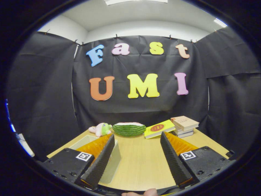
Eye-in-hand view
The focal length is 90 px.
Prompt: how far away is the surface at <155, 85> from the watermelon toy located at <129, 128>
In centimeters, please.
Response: approx. 55.9 cm

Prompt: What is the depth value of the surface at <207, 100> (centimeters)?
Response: approx. 76.7 cm

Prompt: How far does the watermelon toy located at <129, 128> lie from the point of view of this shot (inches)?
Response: approx. 26.8 in

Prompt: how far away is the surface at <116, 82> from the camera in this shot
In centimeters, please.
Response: approx. 93.8 cm

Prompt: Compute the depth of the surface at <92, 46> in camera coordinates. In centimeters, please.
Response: approx. 94.8 cm

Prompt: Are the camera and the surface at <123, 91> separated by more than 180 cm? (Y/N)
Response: N

